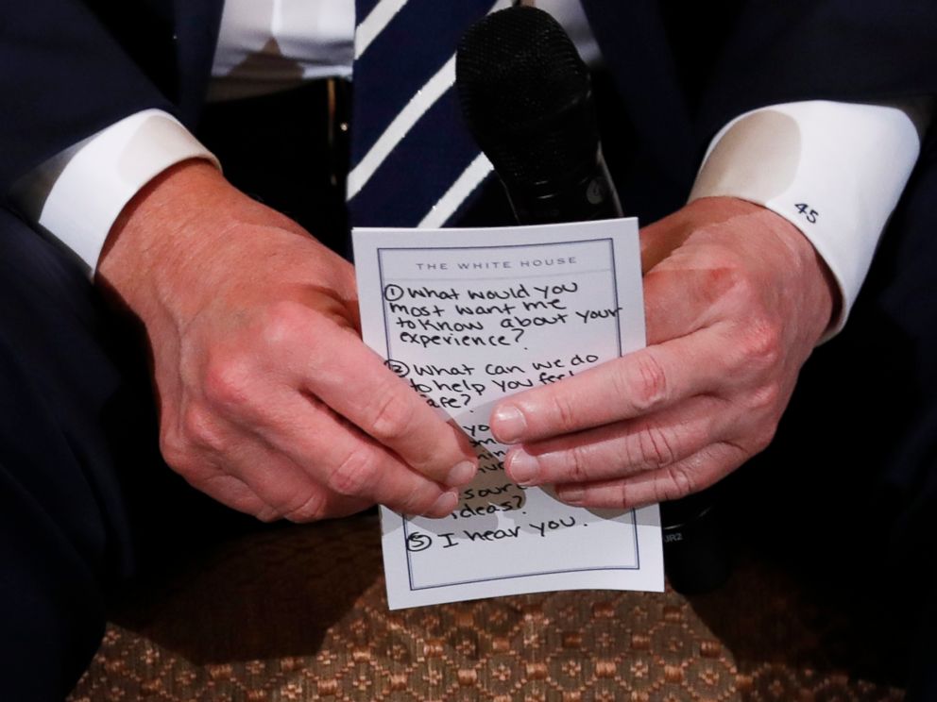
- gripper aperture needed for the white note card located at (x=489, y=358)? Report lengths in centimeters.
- 8.8 centimeters
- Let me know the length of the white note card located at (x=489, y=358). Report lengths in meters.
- 0.137 meters
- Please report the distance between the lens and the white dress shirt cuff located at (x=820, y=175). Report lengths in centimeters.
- 68.1 centimeters
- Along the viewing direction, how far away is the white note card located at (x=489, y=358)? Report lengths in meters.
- 0.592 meters
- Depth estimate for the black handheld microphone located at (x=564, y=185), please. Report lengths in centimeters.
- 58.9 centimeters
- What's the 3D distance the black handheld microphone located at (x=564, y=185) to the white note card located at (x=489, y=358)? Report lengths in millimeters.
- 71 millimeters
